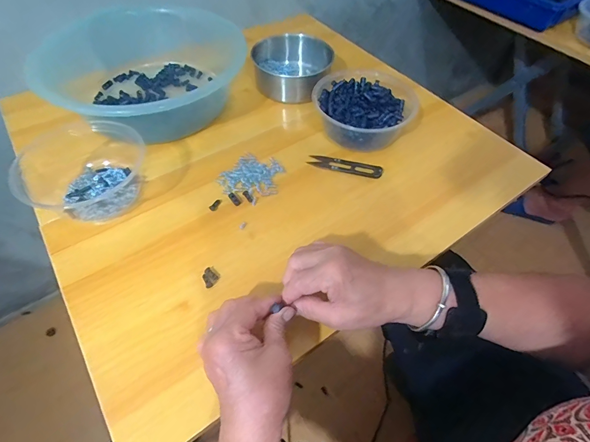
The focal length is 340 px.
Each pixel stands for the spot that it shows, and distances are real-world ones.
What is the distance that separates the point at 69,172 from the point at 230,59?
0.918 ft

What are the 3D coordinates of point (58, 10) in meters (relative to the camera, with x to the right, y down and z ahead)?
(-0.354, -0.317, 0.525)

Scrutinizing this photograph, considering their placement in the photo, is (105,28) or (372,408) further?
(372,408)

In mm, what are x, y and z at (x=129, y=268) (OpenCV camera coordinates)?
(-178, 51, 374)

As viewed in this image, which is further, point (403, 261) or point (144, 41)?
point (144, 41)

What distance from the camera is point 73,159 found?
45.4cm

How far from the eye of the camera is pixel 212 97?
499 mm

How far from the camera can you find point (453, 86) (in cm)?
104.8

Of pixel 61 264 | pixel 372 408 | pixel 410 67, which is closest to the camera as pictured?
pixel 61 264

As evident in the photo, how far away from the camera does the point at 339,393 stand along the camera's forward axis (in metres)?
0.73

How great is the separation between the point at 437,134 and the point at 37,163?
0.54 m

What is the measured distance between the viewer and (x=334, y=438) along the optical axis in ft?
2.25

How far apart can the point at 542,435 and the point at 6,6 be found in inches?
30.17

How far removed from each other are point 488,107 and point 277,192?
3.081 feet

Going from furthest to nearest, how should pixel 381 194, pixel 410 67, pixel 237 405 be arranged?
1. pixel 410 67
2. pixel 381 194
3. pixel 237 405

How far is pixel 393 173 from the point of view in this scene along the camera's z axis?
1.472 feet

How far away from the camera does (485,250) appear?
897mm

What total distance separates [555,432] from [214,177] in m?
0.40

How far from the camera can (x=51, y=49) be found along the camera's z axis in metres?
0.55

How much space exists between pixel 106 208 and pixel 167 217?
0.07 meters

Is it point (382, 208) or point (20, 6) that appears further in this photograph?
point (20, 6)

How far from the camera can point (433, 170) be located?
0.46m

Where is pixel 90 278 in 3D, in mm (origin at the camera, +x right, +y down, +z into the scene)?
(-211, 60, 362)
